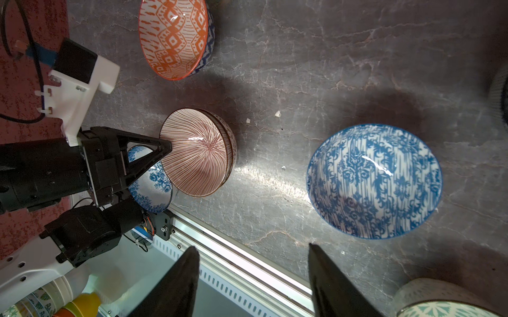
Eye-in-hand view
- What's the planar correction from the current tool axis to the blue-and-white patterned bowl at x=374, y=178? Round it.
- 15 cm to the right; 4 cm down.
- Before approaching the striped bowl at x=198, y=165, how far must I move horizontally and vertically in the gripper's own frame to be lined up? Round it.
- 8 cm to the left; 5 cm down.
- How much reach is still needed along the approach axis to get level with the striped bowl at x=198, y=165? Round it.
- 18 cm.
